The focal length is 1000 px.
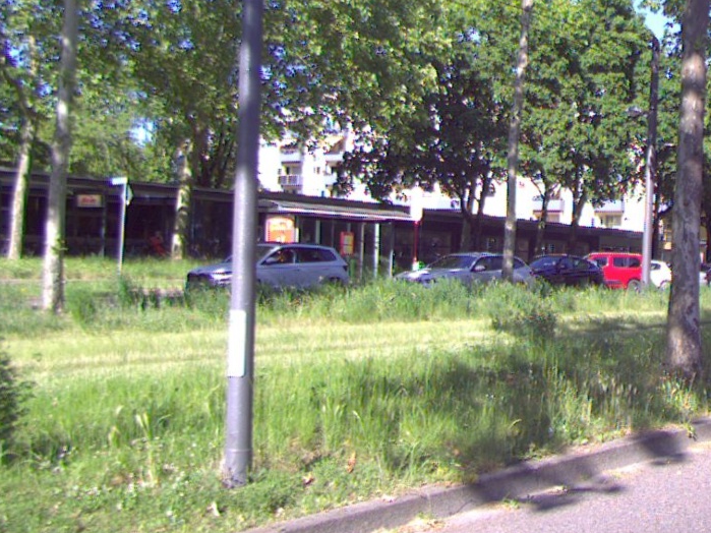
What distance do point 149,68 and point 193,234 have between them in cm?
1026

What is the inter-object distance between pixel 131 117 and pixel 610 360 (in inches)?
2564

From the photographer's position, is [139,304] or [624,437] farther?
[139,304]

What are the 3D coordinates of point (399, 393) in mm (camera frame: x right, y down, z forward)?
(376, 1011, 8385)

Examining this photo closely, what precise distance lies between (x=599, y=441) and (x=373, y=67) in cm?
3215

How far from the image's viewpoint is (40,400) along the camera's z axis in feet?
24.9

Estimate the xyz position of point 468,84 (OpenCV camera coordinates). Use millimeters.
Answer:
(5734, -8771, 50392)

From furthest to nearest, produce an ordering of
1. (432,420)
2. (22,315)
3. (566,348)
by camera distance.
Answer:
1. (22,315)
2. (566,348)
3. (432,420)

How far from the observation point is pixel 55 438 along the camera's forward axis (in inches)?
268

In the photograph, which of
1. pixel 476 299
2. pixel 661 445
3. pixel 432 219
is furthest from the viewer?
pixel 432 219

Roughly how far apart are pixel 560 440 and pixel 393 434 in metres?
1.20

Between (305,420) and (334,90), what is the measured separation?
33845 millimetres

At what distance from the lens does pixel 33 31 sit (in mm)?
33002

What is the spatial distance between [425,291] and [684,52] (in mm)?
11931

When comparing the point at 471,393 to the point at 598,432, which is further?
the point at 471,393

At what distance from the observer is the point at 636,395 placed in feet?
27.8

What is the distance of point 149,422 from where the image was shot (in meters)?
6.93

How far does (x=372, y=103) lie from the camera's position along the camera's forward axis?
38.5m

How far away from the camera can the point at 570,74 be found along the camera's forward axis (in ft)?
165

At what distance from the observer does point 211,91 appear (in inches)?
1706

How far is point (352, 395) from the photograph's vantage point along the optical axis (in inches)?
321

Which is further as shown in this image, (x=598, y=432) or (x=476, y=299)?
(x=476, y=299)

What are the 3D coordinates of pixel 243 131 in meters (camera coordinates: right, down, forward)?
(-0.58, -0.70, 5.72)
